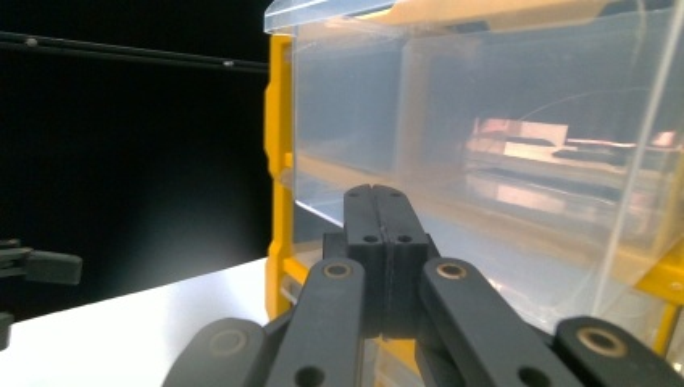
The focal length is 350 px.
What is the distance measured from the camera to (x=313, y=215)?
0.29 meters

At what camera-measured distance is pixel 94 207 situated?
104.3 centimetres

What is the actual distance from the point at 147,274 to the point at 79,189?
34.3 cm

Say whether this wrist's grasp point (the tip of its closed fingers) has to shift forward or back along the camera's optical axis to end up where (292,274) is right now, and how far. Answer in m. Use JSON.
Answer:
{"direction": "forward", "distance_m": 0.188}

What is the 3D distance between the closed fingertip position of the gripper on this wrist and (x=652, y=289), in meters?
0.10

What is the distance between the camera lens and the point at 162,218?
1.17 m

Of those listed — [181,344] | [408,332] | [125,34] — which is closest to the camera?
[408,332]

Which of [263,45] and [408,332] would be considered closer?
[408,332]

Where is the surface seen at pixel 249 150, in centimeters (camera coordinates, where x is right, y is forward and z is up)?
(-35.1, 133.6, 16.1)

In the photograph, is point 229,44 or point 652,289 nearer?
point 652,289

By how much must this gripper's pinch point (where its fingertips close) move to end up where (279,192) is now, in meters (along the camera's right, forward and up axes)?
(-0.061, 0.187, 0.007)

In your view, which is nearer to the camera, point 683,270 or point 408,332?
point 408,332

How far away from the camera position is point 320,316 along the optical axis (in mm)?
60

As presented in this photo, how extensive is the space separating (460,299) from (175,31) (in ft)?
4.26

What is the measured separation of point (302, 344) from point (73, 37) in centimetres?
123.9

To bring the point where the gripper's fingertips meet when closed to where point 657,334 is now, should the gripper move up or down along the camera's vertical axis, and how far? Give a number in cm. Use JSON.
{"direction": "down", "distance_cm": 3.4}

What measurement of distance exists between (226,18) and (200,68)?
0.654 ft

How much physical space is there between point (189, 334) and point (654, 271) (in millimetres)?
402

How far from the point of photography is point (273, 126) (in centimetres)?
28.8

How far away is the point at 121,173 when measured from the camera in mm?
1076

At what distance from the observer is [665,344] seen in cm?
10.8

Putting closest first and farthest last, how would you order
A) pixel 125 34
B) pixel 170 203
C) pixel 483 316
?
pixel 483 316 < pixel 125 34 < pixel 170 203

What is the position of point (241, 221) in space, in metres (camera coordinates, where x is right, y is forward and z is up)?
(-0.389, 1.362, -0.112)

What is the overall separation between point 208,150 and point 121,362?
3.243 feet

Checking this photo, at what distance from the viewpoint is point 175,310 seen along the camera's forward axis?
425mm

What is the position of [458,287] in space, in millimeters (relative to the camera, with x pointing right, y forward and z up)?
(23, 69, -19)

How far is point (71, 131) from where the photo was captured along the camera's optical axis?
98.3cm
